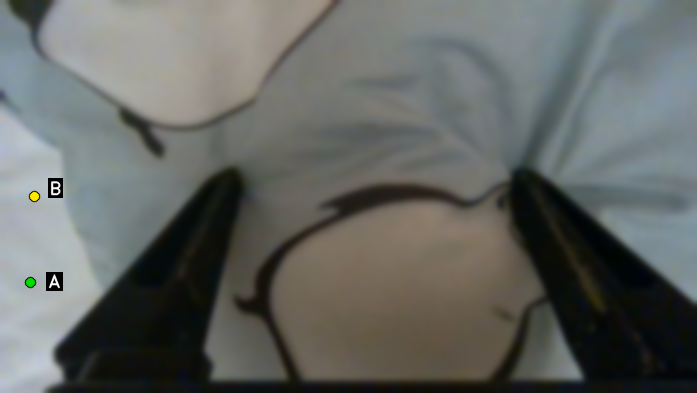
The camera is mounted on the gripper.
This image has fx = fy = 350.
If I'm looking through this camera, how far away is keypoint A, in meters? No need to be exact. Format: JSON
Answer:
{"answer_m": 0.26}
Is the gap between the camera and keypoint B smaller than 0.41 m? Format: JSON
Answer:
{"answer": true}
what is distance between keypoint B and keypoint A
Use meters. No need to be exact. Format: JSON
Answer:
{"answer_m": 0.07}
